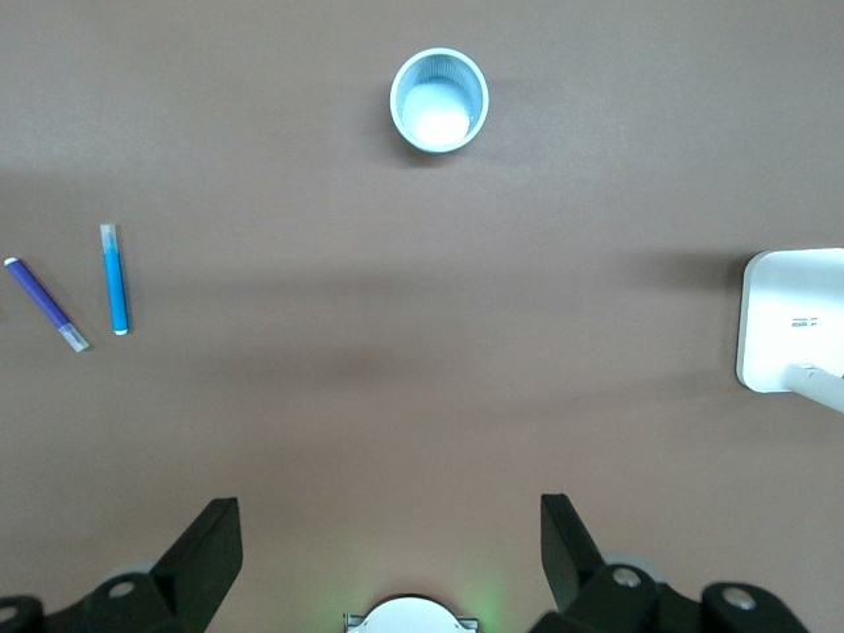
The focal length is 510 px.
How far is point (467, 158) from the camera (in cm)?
56.8
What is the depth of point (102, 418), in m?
0.653
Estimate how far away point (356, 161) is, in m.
0.571
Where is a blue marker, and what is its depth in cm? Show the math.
Location: (16, 267)
Edge pixels: (9, 258), (84, 349)
Size in the image = √((84 − 9)² + (349 − 258)²) = 118 px
Real size ≈ 13.2 cm
Depth = focal length × real size / size in the image = 510 × 13.2 / 118 = 57.1 cm
